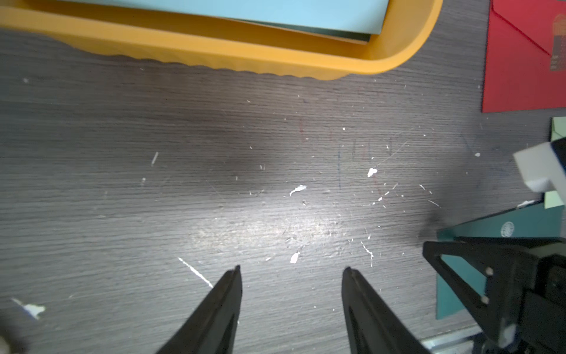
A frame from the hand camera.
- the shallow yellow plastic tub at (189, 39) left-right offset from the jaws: 4.2 cm to the left.
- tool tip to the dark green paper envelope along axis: 12.1 cm.
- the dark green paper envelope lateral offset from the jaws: 23.8 cm to the right.
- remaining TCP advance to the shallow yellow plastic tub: 3.8 cm.
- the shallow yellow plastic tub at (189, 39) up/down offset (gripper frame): 9.7 cm up.
